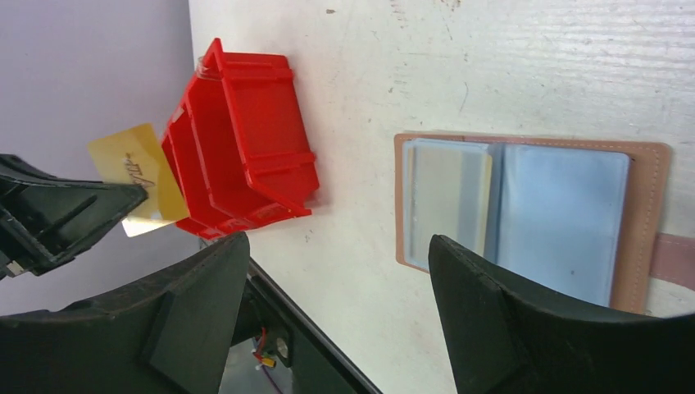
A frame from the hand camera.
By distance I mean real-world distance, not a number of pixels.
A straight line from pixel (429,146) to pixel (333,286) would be 211 mm long.
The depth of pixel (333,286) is 390 mm.
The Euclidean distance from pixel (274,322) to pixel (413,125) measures 384 mm.
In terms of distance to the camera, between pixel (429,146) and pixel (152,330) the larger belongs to pixel (429,146).
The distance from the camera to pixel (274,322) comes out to 522 mm.
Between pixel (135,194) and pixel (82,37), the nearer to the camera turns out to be pixel (135,194).
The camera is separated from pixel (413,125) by 261 mm.
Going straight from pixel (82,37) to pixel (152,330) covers 656 mm.
